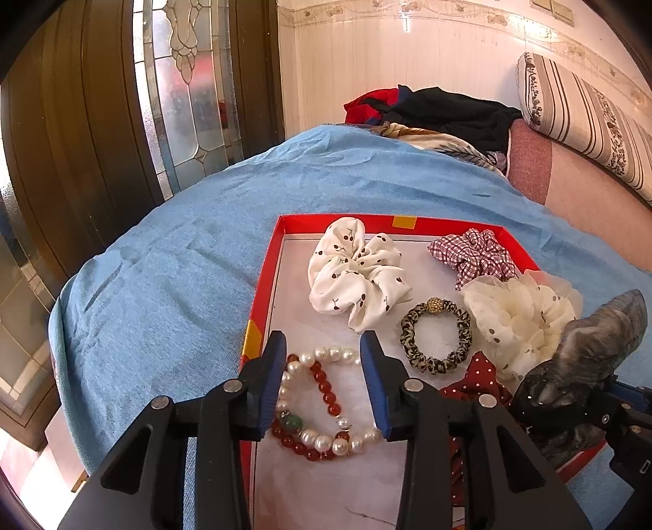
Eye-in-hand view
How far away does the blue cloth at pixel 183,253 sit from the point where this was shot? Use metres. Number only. 0.242
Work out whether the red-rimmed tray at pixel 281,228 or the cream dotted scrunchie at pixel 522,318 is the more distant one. red-rimmed tray
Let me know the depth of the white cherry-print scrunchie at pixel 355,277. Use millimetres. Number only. 158
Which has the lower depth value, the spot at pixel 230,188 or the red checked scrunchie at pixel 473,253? red checked scrunchie at pixel 473,253
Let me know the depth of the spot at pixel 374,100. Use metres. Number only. 0.657
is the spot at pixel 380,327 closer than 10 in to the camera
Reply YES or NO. YES.
